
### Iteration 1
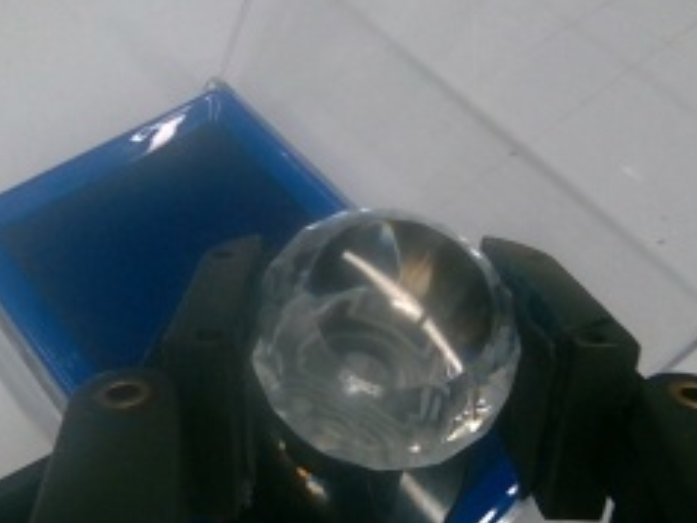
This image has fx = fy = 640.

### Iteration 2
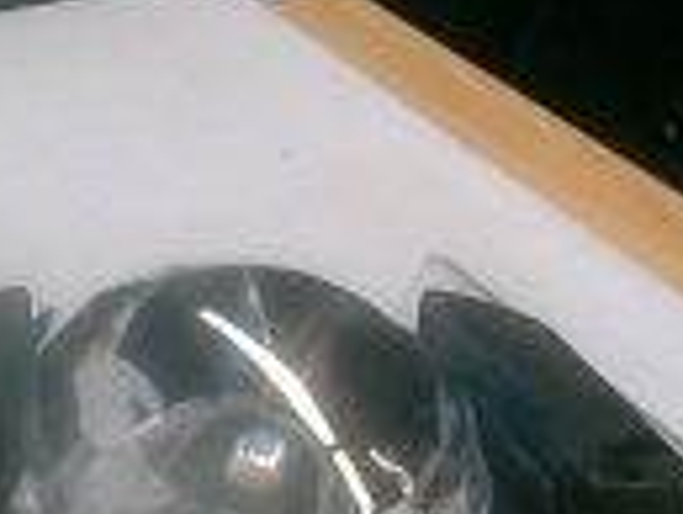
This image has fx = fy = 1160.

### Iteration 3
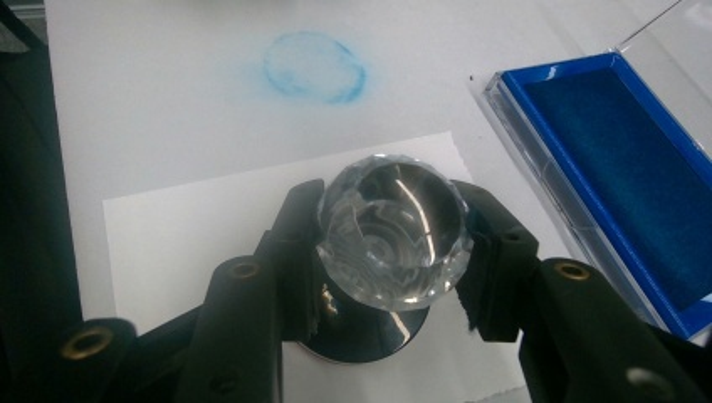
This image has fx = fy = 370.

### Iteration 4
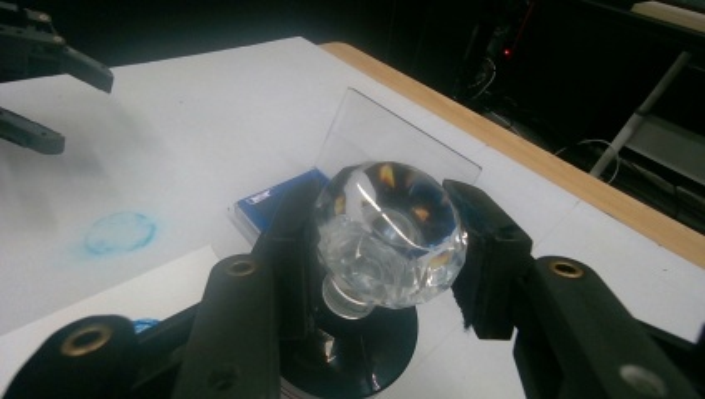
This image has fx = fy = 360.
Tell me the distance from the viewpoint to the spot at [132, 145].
36.2 centimeters

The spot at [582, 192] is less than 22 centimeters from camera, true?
No

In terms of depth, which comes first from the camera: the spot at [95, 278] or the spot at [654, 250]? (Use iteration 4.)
The spot at [95, 278]

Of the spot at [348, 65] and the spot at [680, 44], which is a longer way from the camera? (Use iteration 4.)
The spot at [680, 44]

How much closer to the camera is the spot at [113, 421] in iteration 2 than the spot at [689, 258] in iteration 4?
28.4 centimeters

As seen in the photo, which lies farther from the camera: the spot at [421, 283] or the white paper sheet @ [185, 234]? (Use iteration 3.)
The white paper sheet @ [185, 234]

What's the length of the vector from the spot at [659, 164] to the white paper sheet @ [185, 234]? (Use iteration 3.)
21.5 centimeters

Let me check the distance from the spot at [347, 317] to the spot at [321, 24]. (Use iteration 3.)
15.3 centimeters

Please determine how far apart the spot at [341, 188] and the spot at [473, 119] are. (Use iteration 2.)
13.2 centimeters

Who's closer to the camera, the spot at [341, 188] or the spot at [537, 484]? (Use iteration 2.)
The spot at [537, 484]

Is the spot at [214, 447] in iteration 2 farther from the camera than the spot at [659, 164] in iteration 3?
No

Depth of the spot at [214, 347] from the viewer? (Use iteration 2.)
8.8 centimeters

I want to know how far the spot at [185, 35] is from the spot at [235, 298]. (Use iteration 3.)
15.0 centimeters

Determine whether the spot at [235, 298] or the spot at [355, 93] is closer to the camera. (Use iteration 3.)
The spot at [235, 298]

